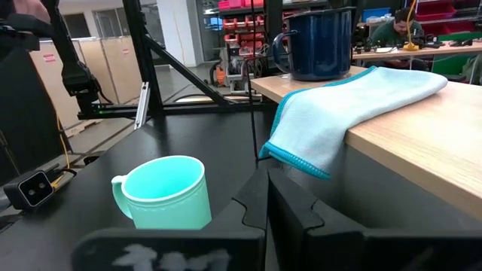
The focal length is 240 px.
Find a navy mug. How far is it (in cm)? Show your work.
Location: (318, 33)
Endpoints: (273, 44), (350, 44)
Size in pixels = 350 − 273 = 77 px
True size ≈ 10.3 cm
Depth = focal length × true size / size in pixels = 240 × 10.3 / 77 = 32.1 cm
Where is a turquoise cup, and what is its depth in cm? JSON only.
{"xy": [164, 209], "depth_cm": 22.8}
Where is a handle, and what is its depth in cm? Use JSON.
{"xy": [291, 31], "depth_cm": 32.8}
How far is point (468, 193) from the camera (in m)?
0.12
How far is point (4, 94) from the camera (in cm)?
190.8
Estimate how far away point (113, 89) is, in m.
3.37
